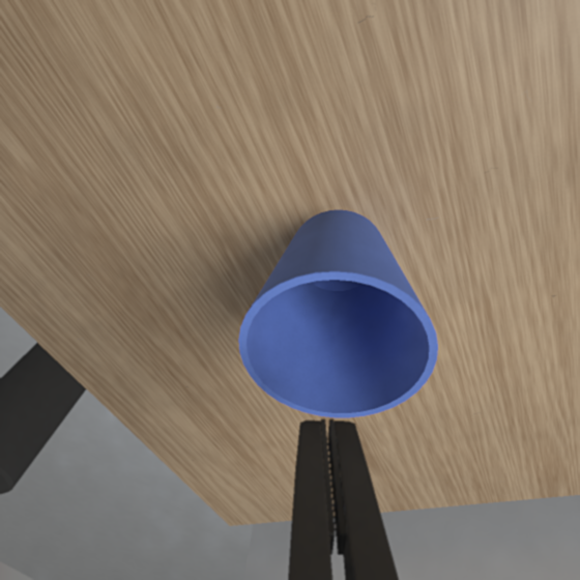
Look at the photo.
<question>Check the photo: how much farther is the cup at <338, 323> than the point at <207, 85>?
[a] 30 mm
[b] 20 mm</question>
<answer>a</answer>
<question>Compare the point at <251, 200> with the point at <129, 439>: which one is closer to the camera?
[a] the point at <129, 439>
[b] the point at <251, 200></question>
<answer>b</answer>
<question>Depth check: which is nearer the camera, the point at <470, 534> or the point at <131, 45>?
[a] the point at <131, 45>
[b] the point at <470, 534></question>
<answer>a</answer>
<question>What's the distance to the point at <418, 225> from the camera position?
[a] 94 mm
[b] 191 mm
[c] 47 mm
[d] 23 mm</question>
<answer>b</answer>
<question>What depth would a depth sensor at the camera report for the point at <92, 241>?
[a] 221 mm
[b] 379 mm</question>
<answer>a</answer>
<question>Any idea how far the point at <470, 534> is from the cup at <338, 323>?
[a] 165 mm
[b] 235 mm
[c] 116 mm
[d] 333 mm</question>
<answer>d</answer>
